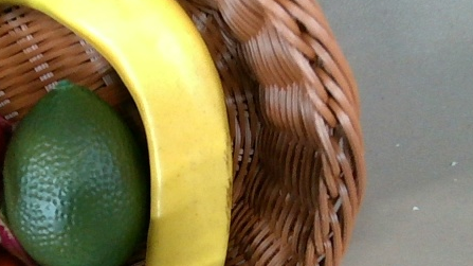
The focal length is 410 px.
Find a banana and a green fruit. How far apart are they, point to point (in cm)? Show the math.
Banana: at (164, 136), depth ≈ 16.1 cm
Green fruit: at (74, 180), depth ≈ 15.9 cm
Difference in the image plane ≈ 3.9 cm
Depth difference = 16.1 - 15.9 = 0.2 cm
Total distance = √(difference in the image plane² + depth difference²) = √(3.9² + 0.2²) = 3.9 cm
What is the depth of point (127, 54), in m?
0.157
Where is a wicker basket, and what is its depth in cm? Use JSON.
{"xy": [286, 71], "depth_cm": 15.1}
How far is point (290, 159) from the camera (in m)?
0.170
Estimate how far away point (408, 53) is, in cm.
19.2
